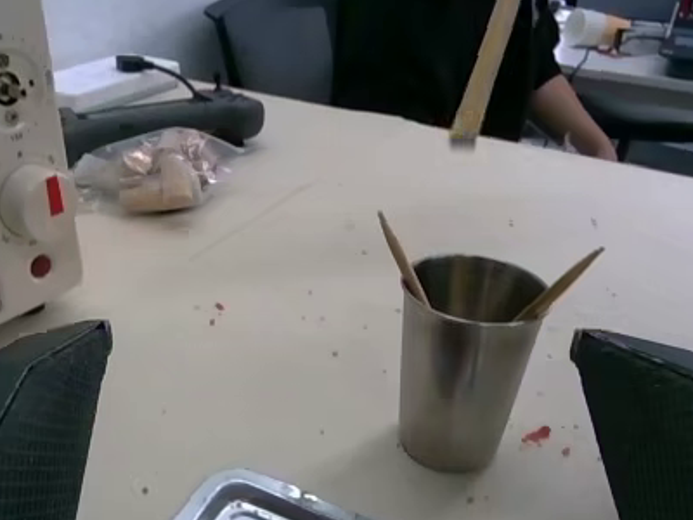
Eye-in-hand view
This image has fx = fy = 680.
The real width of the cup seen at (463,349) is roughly 5 cm.
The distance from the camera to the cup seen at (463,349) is 27 cm.
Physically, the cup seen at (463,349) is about 10 cm in length.
